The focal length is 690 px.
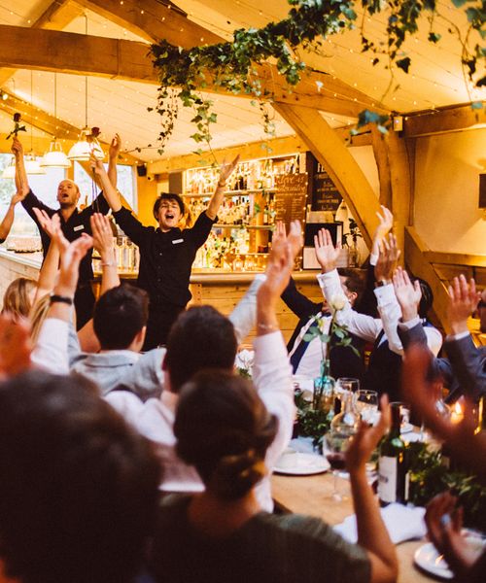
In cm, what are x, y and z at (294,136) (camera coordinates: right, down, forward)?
(65, -197, 878)

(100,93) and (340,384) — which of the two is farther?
(100,93)

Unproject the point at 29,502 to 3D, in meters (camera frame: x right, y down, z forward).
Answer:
(-0.25, 0.25, 0.82)

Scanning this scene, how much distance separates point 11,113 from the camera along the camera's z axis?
11711mm

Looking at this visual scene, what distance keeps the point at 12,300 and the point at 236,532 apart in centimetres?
240

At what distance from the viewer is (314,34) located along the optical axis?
3129 mm

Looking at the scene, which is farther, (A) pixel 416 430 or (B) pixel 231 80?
(B) pixel 231 80

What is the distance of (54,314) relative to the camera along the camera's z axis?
2.04m

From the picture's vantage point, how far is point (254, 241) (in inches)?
384

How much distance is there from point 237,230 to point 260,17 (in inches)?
176

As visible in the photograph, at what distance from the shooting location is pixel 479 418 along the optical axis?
7.57 ft

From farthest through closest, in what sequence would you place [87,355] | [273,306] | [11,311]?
1. [11,311]
2. [87,355]
3. [273,306]

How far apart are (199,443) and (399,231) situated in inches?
242

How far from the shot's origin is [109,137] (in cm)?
1248

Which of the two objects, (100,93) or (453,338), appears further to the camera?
(100,93)

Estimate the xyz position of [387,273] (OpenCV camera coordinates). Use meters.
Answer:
(0.68, -0.08, 3.24)

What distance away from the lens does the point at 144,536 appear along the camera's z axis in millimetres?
877

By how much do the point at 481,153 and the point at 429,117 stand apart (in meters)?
0.66

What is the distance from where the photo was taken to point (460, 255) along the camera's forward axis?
21.0 feet

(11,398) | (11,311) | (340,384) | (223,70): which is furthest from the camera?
(223,70)

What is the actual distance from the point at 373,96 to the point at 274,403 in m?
5.77

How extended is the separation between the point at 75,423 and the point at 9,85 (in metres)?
11.2

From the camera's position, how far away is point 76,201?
543 centimetres
